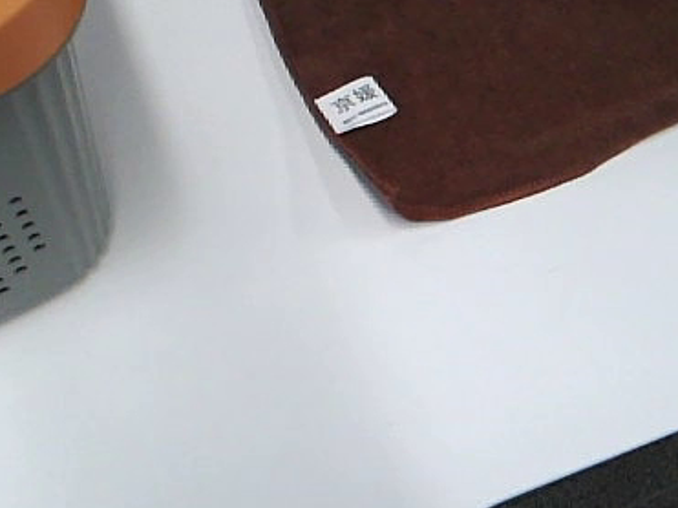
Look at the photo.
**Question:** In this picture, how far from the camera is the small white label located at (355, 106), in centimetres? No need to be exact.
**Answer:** 44 cm

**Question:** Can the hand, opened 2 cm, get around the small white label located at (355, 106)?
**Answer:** no

